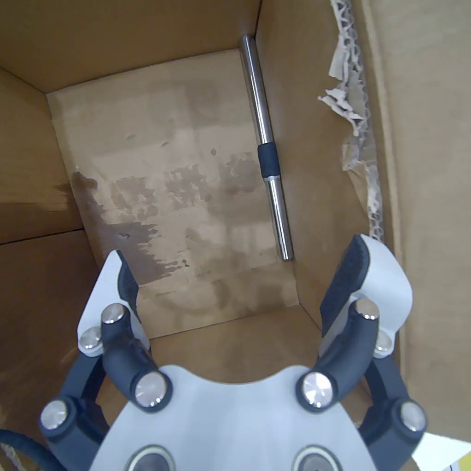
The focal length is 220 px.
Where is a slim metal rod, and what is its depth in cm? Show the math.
Location: (269, 169)
Endpoints: (246, 35), (287, 260)
Size in pixels = √((287 - 246)² + (260 - 35)²) = 229 px
Actual size ≈ 23.3 cm
Depth = focal length × actual size / size in pixels = 220 × 23.3 / 229 = 22.4 cm
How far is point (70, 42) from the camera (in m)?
0.16
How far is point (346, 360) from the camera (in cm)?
6.2
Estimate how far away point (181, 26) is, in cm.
17.6
